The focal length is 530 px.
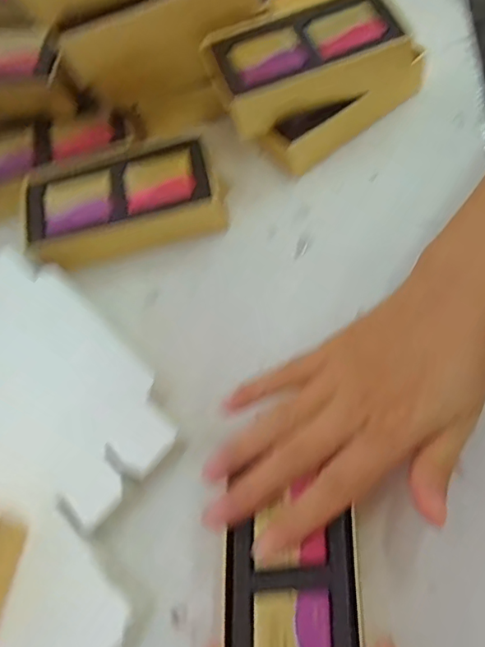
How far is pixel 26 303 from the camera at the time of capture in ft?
1.060

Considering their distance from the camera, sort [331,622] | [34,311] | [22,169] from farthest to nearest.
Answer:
1. [22,169]
2. [34,311]
3. [331,622]

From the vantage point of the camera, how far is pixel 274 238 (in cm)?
32.7

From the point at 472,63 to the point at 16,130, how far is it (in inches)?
12.23

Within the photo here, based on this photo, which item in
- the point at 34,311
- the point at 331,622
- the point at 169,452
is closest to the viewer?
the point at 331,622

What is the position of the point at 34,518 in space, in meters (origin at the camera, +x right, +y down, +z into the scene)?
(-0.092, 0.088, 0.273)

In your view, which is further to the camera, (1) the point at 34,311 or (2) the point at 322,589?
(1) the point at 34,311

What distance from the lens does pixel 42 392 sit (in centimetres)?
30.5

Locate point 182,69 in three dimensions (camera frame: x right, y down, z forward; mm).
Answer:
(-36, -162, 342)

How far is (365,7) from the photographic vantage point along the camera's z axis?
0.984 feet

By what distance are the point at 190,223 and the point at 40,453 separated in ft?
0.469

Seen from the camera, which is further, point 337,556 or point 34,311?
point 34,311

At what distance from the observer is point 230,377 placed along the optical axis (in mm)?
296

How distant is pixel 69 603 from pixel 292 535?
0.346 feet

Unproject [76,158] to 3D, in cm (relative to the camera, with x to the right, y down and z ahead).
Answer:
(-9.9, -10.4, 34.9)

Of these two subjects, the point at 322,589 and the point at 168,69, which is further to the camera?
the point at 168,69

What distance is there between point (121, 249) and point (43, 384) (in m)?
0.084

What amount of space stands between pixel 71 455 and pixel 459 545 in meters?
0.192

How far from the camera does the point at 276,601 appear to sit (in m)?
0.229

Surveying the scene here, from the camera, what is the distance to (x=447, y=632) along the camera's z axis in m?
0.232

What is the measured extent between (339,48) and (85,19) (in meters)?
0.141

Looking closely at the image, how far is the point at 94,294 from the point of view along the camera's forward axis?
1.053 feet

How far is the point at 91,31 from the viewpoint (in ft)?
1.012
